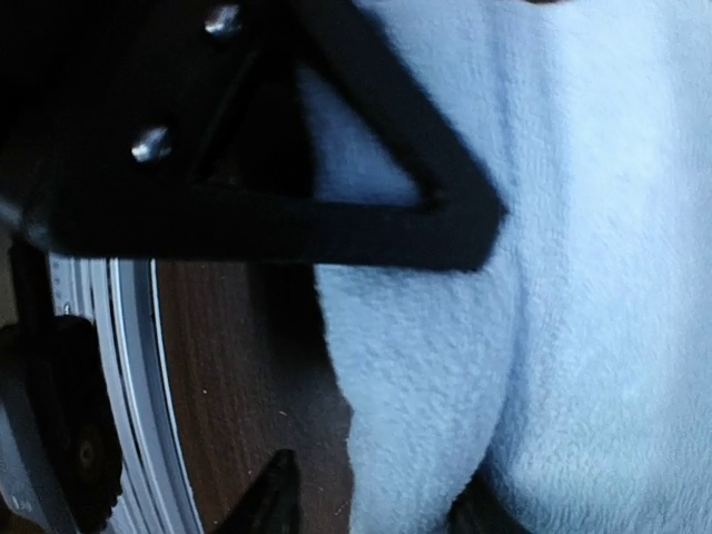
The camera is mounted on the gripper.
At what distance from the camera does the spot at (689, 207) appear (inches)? 2.4 in
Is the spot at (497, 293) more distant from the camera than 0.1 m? no
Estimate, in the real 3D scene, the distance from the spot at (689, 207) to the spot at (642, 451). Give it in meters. 0.057 m
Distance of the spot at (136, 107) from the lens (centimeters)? 3.9 cm
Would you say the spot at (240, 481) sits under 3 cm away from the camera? no
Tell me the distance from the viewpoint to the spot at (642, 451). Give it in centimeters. 6.4 cm
